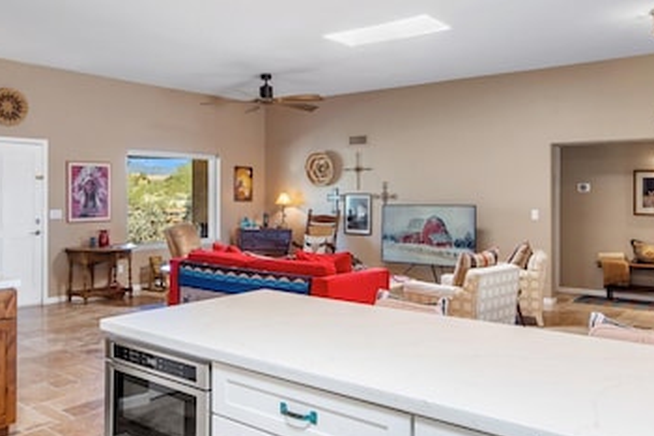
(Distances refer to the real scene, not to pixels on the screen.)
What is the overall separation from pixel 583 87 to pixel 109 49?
5.48 m

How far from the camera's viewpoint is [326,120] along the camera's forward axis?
9.53 metres

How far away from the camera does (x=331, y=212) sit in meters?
9.45

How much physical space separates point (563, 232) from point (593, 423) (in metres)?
8.31

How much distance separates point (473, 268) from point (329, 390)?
13.9 feet

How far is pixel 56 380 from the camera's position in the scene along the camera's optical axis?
431 centimetres

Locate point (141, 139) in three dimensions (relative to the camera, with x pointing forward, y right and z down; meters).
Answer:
(8.28, -2.62, -1.10)

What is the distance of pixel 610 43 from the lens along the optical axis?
6.17 meters

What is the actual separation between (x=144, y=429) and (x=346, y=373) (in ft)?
3.11

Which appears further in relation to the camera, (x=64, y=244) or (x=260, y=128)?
(x=260, y=128)

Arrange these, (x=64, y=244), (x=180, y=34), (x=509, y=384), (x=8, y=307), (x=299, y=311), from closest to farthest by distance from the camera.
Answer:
1. (x=509, y=384)
2. (x=299, y=311)
3. (x=8, y=307)
4. (x=180, y=34)
5. (x=64, y=244)

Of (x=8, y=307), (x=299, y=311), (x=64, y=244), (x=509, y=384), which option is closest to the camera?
(x=509, y=384)

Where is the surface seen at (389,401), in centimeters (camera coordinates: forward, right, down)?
(148, 15, 45)

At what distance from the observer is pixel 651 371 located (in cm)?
167

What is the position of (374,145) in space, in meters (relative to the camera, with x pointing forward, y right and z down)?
(9.02, 0.71, -1.10)

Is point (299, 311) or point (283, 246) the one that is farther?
point (283, 246)

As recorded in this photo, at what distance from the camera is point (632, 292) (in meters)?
8.29

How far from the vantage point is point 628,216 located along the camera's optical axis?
8.53m

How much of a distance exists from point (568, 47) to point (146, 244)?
6.00 meters

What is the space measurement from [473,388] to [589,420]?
286mm

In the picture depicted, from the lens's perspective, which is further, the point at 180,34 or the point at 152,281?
the point at 152,281

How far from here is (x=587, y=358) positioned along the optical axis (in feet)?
5.91

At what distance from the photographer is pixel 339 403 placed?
1.60 m
